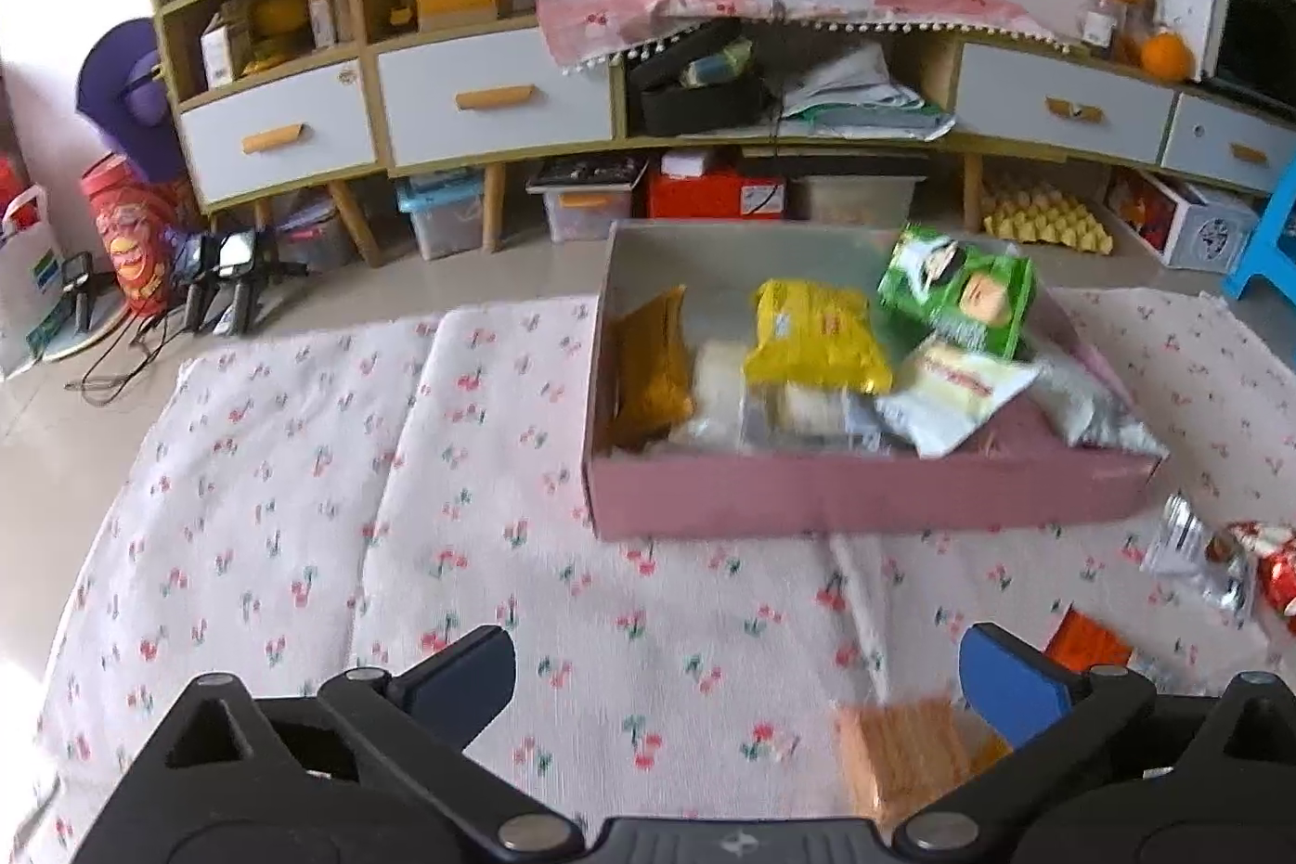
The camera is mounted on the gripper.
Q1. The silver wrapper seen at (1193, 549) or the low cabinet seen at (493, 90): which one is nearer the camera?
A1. The silver wrapper

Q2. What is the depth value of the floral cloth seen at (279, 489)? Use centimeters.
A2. 29.0 centimeters

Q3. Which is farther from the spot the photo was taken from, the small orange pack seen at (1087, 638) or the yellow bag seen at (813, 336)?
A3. The yellow bag

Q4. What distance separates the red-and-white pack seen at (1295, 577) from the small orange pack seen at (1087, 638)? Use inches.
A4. 5.1 inches

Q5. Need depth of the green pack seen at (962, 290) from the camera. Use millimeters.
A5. 330 millimeters

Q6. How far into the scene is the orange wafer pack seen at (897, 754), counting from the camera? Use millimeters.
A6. 196 millimeters

